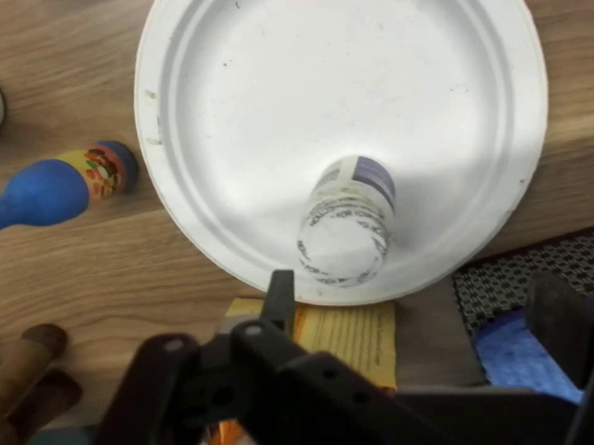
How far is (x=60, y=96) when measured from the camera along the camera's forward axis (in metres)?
0.285

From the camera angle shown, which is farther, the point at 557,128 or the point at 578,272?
the point at 557,128

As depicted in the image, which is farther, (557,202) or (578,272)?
(557,202)

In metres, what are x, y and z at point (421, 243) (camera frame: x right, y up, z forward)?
(0.075, -0.012, 0.268)

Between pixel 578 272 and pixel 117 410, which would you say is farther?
pixel 578 272

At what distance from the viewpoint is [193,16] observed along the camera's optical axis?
9.48 inches

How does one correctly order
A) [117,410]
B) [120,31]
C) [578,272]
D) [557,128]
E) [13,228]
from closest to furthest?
[117,410] → [578,272] → [557,128] → [120,31] → [13,228]

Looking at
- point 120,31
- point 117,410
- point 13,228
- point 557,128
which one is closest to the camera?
point 117,410

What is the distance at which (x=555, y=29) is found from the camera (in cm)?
21.9

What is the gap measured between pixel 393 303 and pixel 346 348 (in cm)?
5.4

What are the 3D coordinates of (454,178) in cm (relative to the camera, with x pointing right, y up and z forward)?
(9.0, 2.5, 25.4)

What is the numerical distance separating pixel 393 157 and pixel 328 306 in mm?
105

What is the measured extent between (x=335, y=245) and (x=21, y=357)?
0.264m

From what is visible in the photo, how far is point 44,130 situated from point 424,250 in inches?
9.71

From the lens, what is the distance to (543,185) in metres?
0.249

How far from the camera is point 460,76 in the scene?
9.21 inches

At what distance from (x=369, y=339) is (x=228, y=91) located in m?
0.163

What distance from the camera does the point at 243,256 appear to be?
28.3 centimetres

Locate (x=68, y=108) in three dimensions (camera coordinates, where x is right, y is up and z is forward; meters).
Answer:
(-0.138, 0.069, 0.287)

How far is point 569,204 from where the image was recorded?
25.1 cm

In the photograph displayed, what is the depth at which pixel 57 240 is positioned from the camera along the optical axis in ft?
1.074

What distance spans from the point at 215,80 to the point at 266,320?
178 millimetres

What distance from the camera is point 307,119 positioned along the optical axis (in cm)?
25.9
